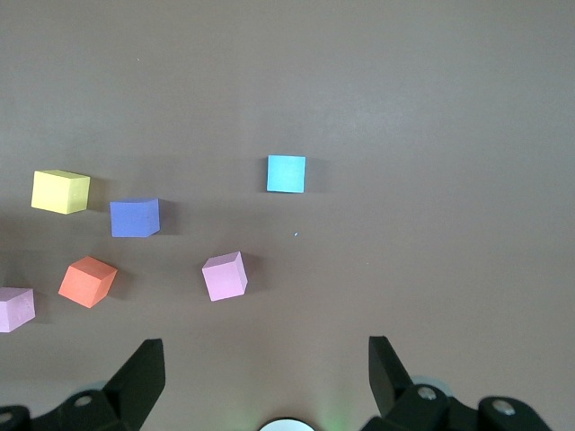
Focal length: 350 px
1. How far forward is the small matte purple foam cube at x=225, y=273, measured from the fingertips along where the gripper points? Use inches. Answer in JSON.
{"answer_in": 16.6}
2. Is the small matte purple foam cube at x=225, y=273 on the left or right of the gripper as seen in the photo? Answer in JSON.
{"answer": "left"}
